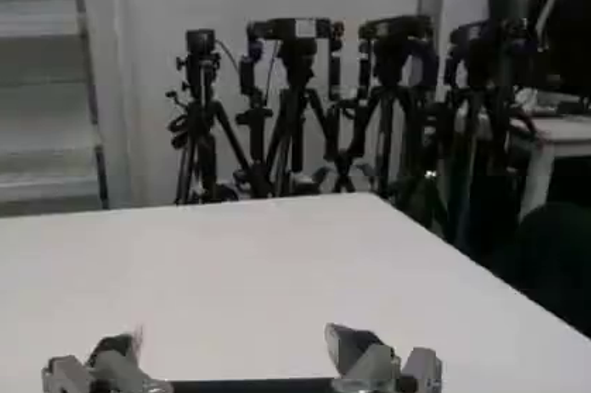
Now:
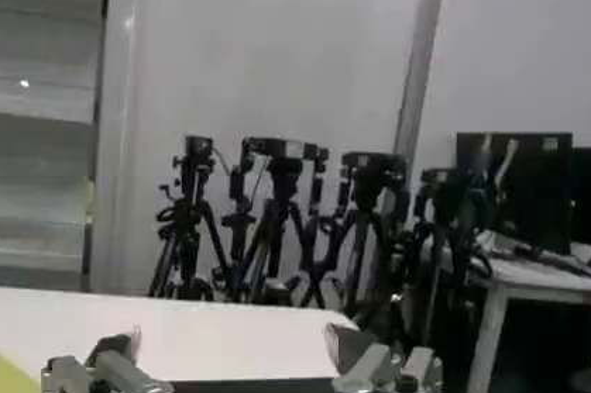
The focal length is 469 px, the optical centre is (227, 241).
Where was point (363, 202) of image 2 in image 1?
[386, 77]
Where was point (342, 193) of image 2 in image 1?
[362, 71]
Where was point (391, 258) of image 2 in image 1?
[422, 133]
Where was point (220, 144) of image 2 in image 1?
[223, 36]
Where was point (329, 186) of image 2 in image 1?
[348, 65]
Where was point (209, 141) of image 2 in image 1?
[210, 33]
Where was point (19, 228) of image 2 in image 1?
[32, 160]
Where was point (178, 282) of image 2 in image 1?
[200, 191]
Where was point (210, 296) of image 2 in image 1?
[235, 198]
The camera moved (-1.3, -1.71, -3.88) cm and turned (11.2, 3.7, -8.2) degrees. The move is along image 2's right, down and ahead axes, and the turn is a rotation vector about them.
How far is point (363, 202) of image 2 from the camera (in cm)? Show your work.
In image 1: (386, 77)
Lens distortion: small
Corrected for the turn = (386, 77) rotated by (-11.2, -3.7, 8.2) degrees = (361, 197)
Parallax in y = 197 - 202 = -5 px, too small to triangulate
Depth ~ 139.7 cm
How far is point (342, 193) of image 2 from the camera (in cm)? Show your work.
In image 1: (362, 71)
Lens distortion: small
Corrected for the turn = (362, 71) rotated by (-11.2, -3.7, 8.2) degrees = (340, 188)
Parallax in y = 188 - 193 = -5 px, too small to triangulate
Depth ~ 155.1 cm
